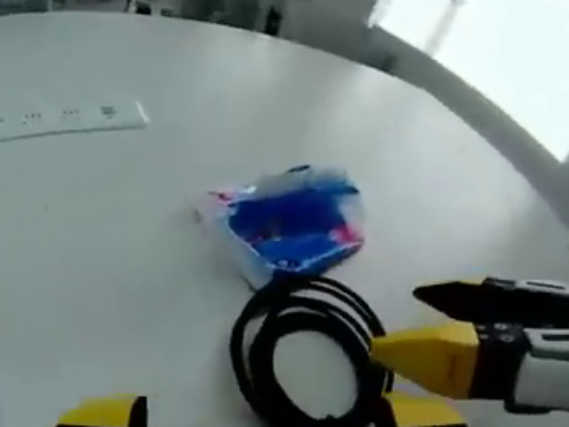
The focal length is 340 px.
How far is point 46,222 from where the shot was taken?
0.665 ft

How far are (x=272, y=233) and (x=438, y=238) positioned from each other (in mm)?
242

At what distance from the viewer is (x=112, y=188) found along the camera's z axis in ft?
0.832

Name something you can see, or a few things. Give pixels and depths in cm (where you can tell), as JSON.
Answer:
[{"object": "white table", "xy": [65, 233], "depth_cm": 20.4}, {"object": "white power strip", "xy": [33, 125], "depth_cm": 27.2}, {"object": "blue tissue pack", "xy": [291, 224], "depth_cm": 27.0}, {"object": "coiled black cable", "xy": [251, 371]}]

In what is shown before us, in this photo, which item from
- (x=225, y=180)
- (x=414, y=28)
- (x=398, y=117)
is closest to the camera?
(x=225, y=180)

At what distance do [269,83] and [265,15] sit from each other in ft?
3.273

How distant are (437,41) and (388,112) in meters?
1.889

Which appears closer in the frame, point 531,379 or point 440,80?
point 531,379

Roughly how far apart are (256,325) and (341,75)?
799 millimetres

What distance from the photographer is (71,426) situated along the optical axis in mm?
70

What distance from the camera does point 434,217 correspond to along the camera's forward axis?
0.432m

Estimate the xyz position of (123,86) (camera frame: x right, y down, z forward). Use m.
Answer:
(-0.206, -0.168, 0.390)

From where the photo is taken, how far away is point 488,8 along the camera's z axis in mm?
1711

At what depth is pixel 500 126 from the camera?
1810 mm

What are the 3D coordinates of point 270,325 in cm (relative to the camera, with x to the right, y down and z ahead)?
(-0.8, 7.0, 20.5)

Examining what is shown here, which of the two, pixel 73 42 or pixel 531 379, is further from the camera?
pixel 73 42

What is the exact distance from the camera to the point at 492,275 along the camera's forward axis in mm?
388

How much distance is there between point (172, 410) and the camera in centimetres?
15.1
